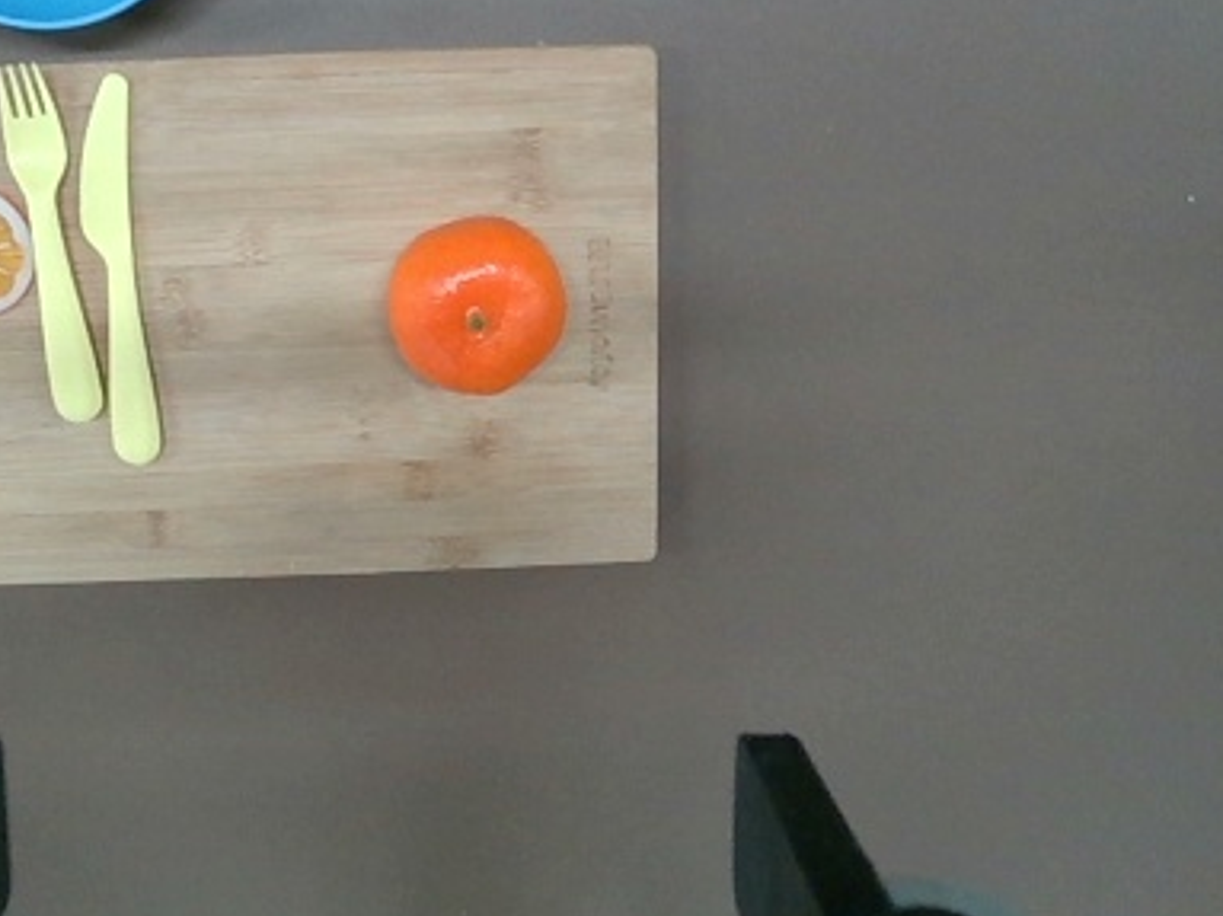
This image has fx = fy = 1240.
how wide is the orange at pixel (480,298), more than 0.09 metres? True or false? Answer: False.
